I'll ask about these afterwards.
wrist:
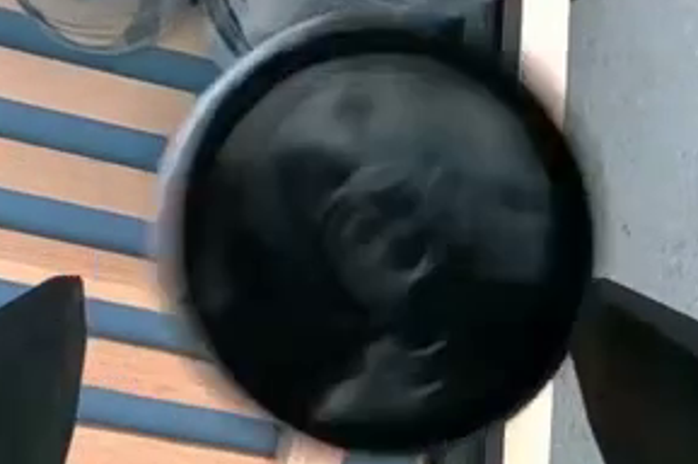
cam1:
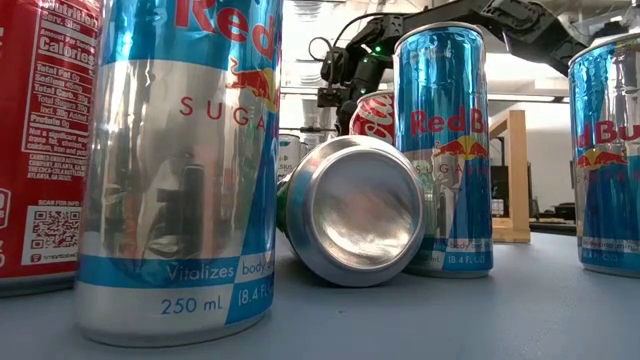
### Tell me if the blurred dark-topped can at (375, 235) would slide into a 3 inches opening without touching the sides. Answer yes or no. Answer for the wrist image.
Yes

